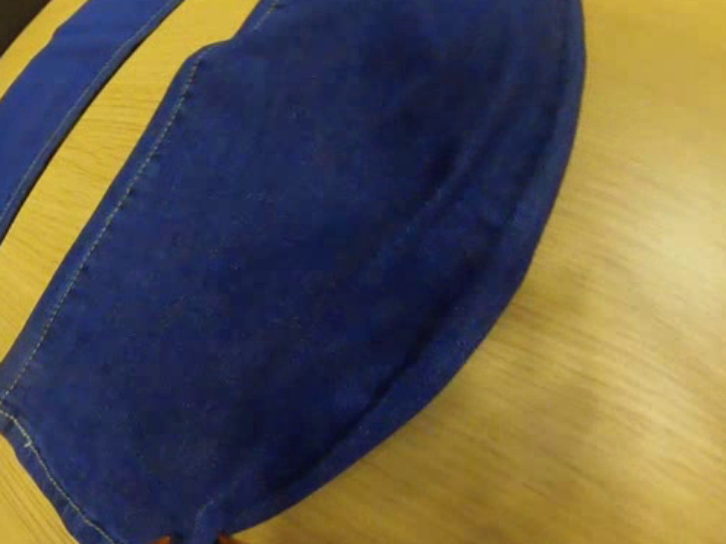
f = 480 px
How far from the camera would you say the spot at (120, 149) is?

21.9 cm

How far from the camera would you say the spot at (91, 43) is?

29.6 cm

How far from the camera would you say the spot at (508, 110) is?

15.5 cm

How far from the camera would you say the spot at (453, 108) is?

16.2 cm

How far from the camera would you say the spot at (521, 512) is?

10.8 cm

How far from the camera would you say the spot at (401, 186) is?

15.5 cm

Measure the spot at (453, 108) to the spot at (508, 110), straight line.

2.1 cm

